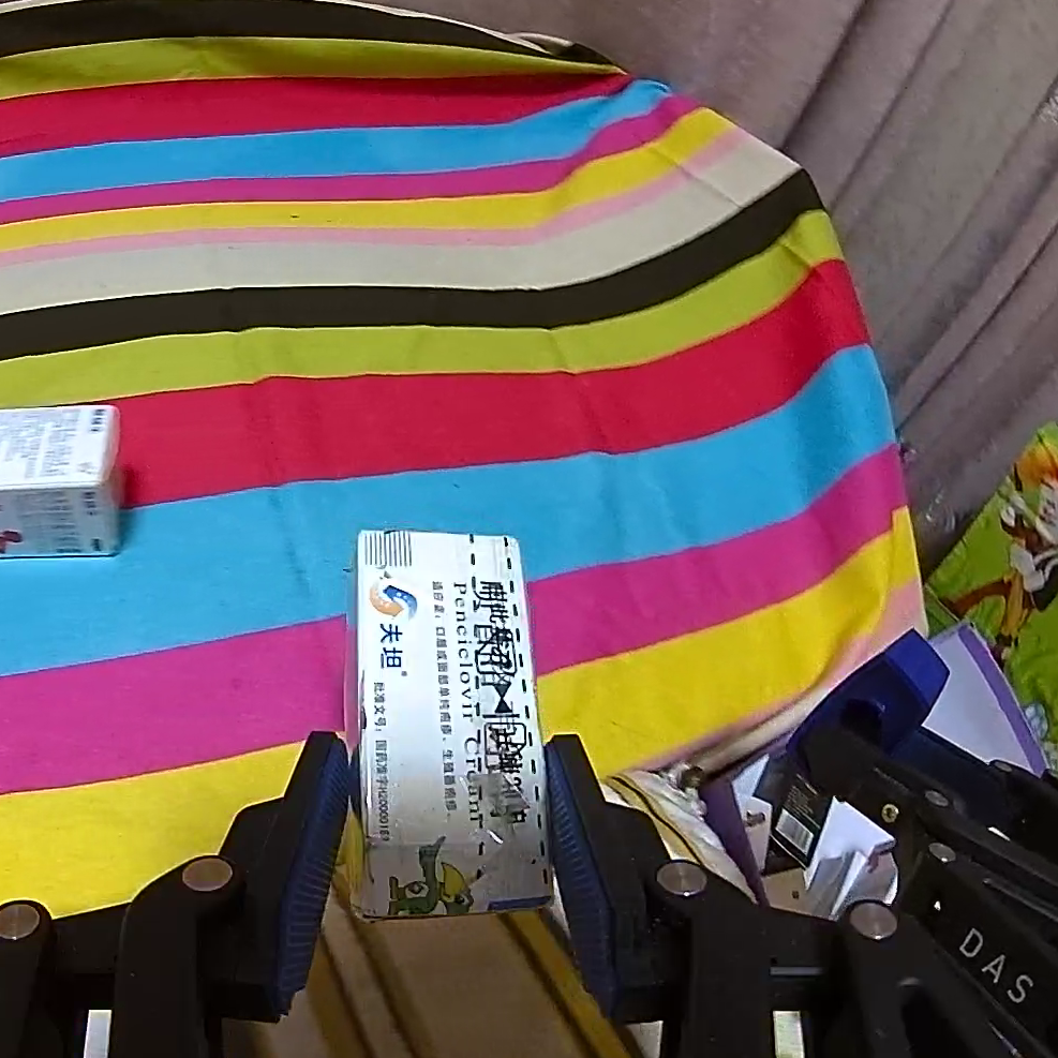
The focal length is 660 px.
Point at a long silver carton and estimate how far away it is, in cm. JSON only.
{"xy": [447, 715], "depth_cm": 11.3}
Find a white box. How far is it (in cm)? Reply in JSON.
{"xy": [29, 477], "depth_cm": 18.5}
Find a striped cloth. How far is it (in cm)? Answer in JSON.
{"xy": [292, 263], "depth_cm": 36.4}
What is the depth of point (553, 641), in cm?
25.5
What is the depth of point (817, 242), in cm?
35.0
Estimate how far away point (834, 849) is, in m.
0.352
